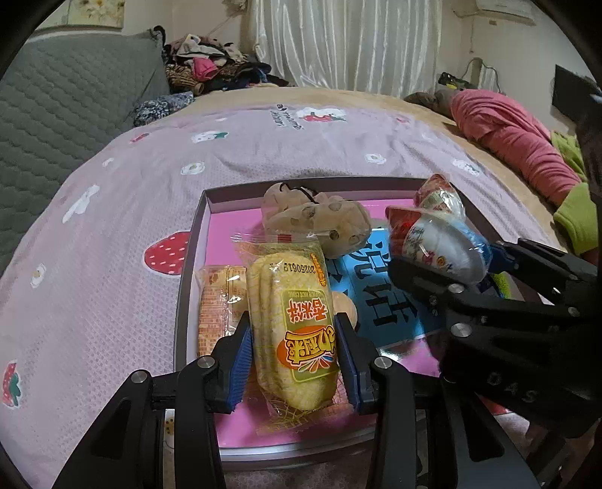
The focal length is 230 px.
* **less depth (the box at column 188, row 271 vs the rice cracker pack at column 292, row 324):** rice cracker pack
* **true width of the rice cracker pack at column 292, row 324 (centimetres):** 4
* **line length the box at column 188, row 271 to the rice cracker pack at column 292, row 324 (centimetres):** 10
